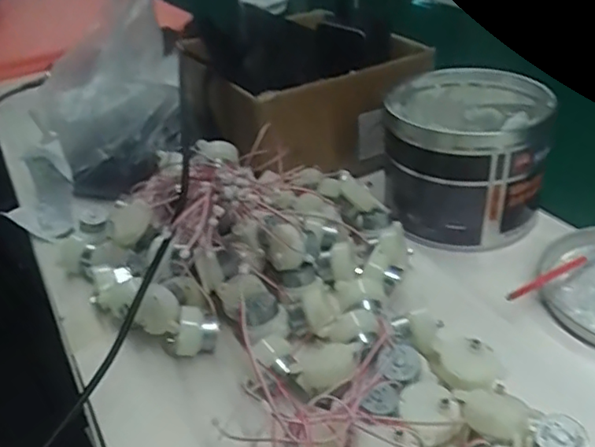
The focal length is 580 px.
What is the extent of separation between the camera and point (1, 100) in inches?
30.44

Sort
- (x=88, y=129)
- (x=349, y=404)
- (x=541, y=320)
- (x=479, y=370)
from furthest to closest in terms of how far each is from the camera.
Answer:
(x=88, y=129), (x=541, y=320), (x=479, y=370), (x=349, y=404)

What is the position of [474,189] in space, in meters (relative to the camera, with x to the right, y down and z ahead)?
(0.133, -0.026, 0.437)

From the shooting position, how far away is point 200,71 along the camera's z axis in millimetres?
540

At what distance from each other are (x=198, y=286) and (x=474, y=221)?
21.2 centimetres

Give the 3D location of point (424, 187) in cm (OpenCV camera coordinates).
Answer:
(10.0, -2.8, 46.1)

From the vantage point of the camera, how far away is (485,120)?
1.724 feet

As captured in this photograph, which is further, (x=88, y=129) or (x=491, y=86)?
(x=88, y=129)

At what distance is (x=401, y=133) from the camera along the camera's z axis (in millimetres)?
457

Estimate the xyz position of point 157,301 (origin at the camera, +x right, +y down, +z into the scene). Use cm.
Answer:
(-9.1, 5.0, 38.0)

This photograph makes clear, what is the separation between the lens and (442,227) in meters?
0.463

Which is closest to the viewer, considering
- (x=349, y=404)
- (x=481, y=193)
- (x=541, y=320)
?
(x=349, y=404)

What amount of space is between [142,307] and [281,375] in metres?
0.102

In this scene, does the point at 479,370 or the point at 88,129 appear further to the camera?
the point at 88,129

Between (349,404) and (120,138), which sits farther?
(120,138)

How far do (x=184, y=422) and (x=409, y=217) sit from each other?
0.232 meters

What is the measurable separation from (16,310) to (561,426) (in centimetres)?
161.0

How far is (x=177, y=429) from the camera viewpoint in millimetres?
400

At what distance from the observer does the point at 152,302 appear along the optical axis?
0.380 metres

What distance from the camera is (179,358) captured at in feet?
1.281

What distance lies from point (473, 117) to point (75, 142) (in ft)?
1.222

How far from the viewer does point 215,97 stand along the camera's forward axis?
1.785 ft

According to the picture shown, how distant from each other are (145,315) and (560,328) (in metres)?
0.272
